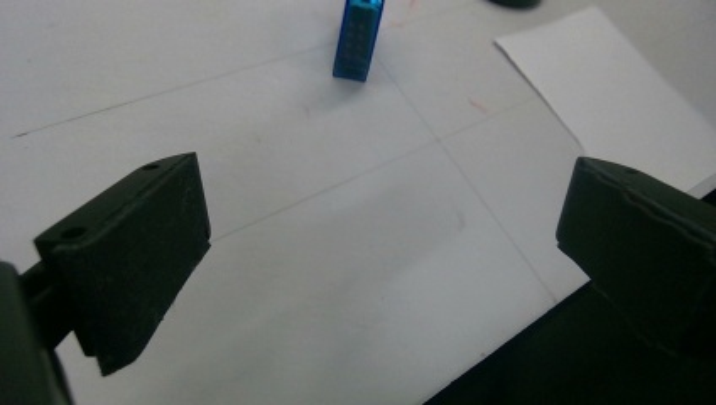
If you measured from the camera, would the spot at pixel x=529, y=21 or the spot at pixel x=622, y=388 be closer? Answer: spot at pixel x=622, y=388
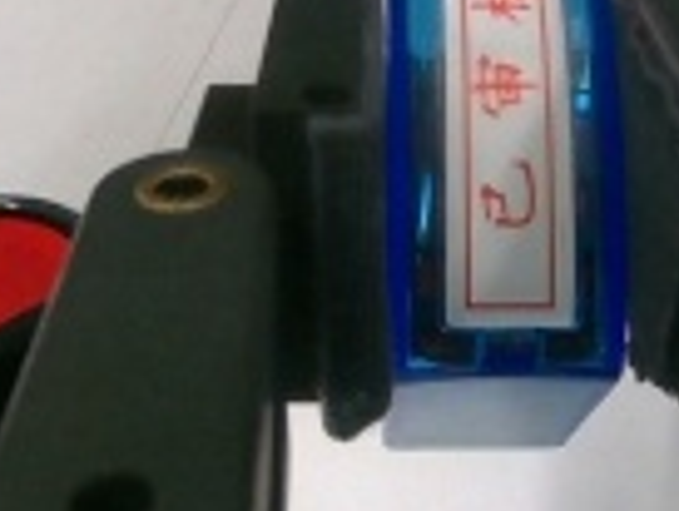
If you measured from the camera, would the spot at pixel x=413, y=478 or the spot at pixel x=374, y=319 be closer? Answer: spot at pixel x=374, y=319
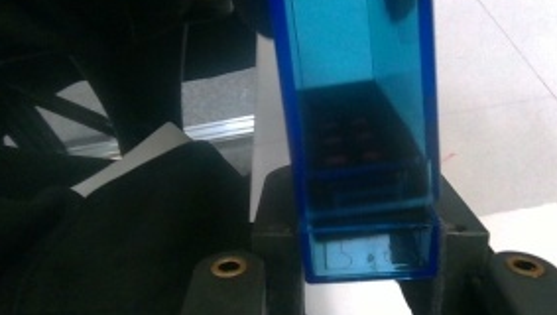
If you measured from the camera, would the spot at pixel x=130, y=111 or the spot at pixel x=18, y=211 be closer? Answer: spot at pixel x=18, y=211
